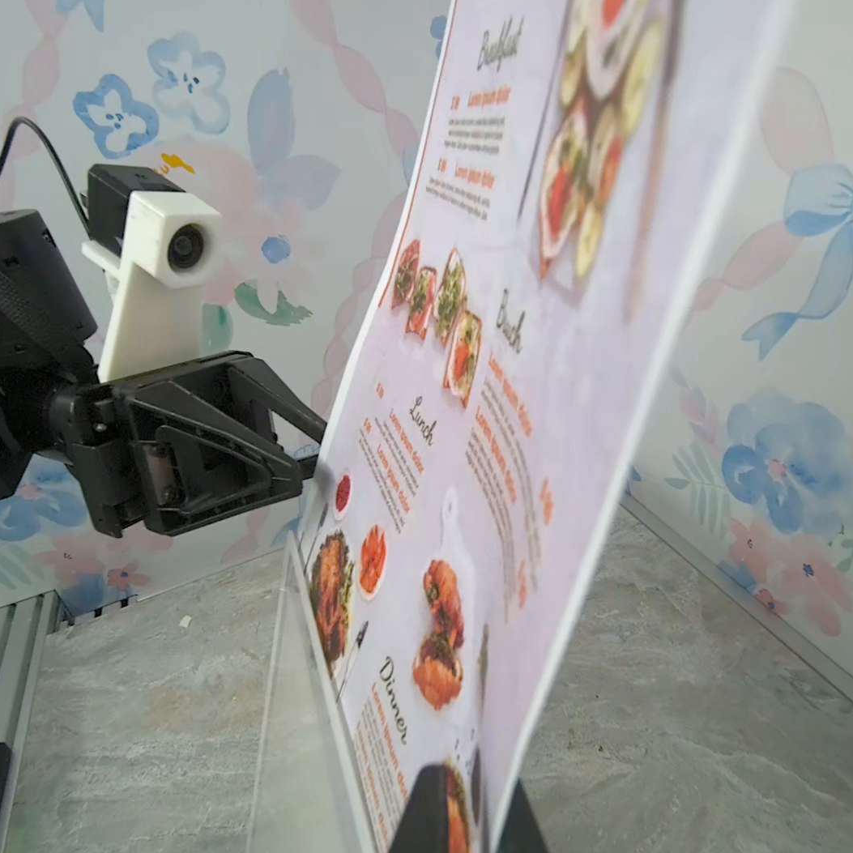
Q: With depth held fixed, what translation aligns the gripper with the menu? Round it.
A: 1cm right, 7cm up
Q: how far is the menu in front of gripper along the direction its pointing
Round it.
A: 4cm
